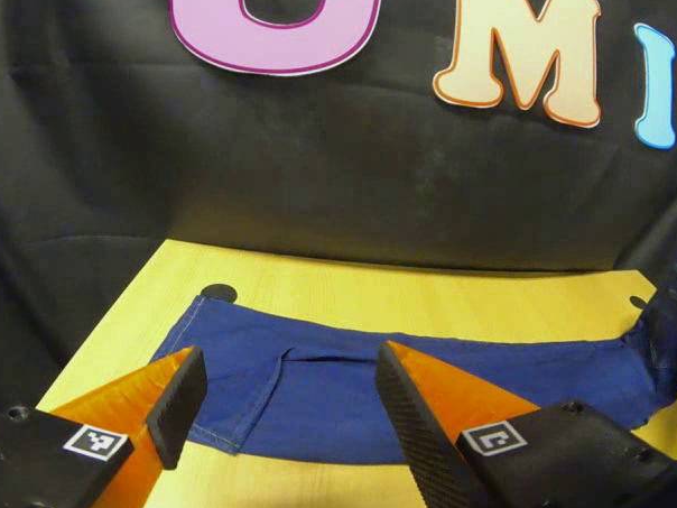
The depth of the point at x=189, y=134 is 473mm.
Relative to the camera, the point at x=388, y=14 sits at a depth of 363mm.
The range from the camera to the point at x=596, y=225 is 604mm.
From the point at x=435, y=167 to the point at x=372, y=297 it is 247mm.
